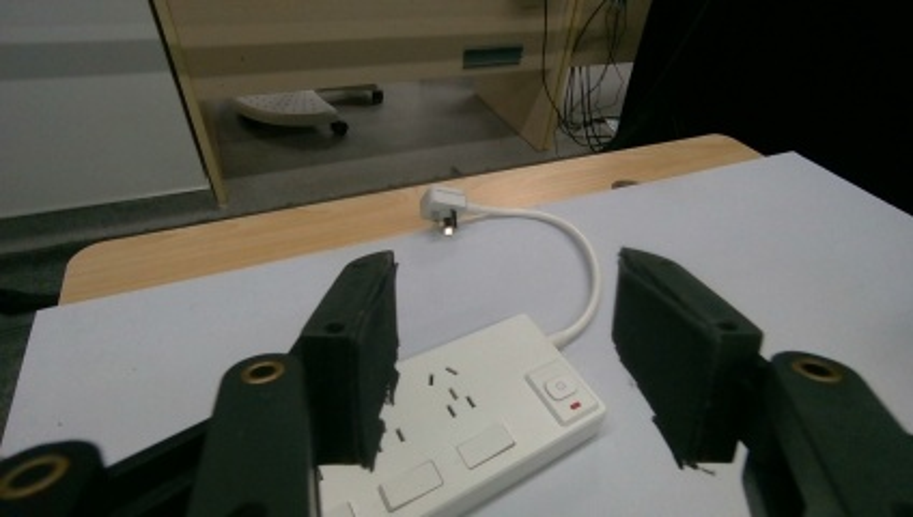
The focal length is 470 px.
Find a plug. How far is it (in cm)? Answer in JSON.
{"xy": [442, 205], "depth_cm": 40.3}
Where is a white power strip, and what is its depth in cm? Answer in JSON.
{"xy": [496, 408], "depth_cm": 26.5}
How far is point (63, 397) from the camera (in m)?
0.275
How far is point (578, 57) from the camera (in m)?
1.612
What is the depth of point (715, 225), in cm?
46.3
